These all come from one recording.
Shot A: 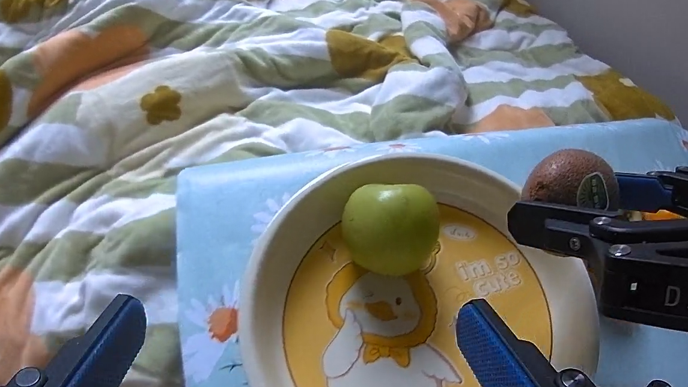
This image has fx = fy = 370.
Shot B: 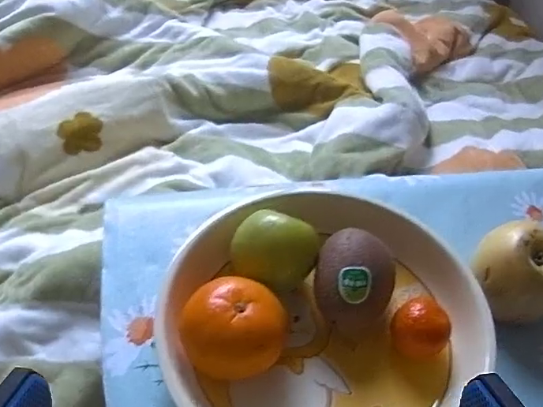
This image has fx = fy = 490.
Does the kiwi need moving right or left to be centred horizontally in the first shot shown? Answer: left
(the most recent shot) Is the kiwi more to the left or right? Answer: right
